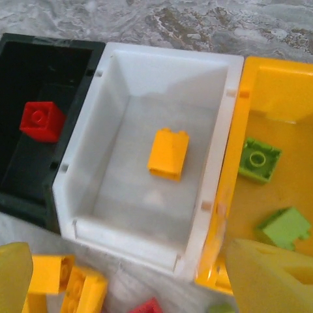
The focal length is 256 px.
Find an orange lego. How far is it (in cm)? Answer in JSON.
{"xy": [168, 154], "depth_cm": 23.5}
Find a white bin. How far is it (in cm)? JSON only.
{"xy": [132, 195], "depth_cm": 26.4}
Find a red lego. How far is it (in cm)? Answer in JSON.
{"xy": [42, 121], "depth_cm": 27.1}
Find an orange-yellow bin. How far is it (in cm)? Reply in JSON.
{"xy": [301, 182], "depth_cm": 23.2}
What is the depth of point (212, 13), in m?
0.314
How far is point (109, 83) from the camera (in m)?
0.235
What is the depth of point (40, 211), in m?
0.239
